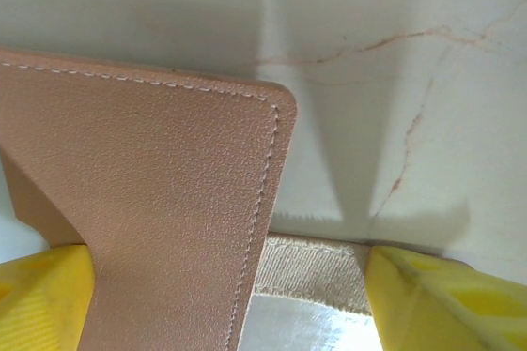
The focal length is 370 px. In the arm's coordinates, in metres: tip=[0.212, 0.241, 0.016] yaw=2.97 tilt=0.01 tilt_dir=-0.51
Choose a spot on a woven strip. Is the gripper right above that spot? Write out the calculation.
Woven strip: at (311, 265)
Spot straight below the gripper: (229, 265)
Offset right in the image ≈ 0.022 m
Offset up in the image ≈ -0.002 m
Image right, in the arm's axes = (cos(yaw), sin(yaw)) = (cos(2.97), sin(2.97)) = (-0.985, 0.171)
Image up, in the arm's axes = (-sin(yaw), cos(yaw)) = (-0.171, -0.985)
Move = offset right * image right + offset up * image up = 0.022 * (-0.985, 0.171) + (-0.002) * (-0.171, -0.985) = (-0.021, 0.006) m
New position = tip + move = (0.212, 0.241) + (-0.021, 0.006) = (0.191, 0.247) m
Distance to move = sqrt((-0.021)^2 + 0.006^2) = 0.022 m
Lined up (within 0.02 m)? 0.022 >= 0.02, so no
